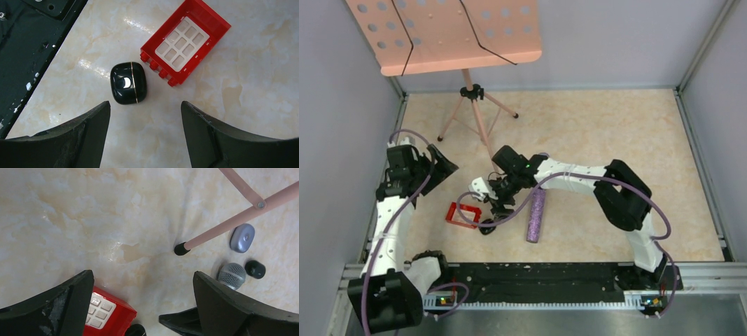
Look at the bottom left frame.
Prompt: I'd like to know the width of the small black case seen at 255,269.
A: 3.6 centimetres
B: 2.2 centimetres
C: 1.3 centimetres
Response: A

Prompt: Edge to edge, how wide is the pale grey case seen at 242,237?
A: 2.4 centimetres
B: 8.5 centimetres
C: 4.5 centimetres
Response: C

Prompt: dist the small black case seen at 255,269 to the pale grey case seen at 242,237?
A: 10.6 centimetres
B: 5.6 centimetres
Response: A

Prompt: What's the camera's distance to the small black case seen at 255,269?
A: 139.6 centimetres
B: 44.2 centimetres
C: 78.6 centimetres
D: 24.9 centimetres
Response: B

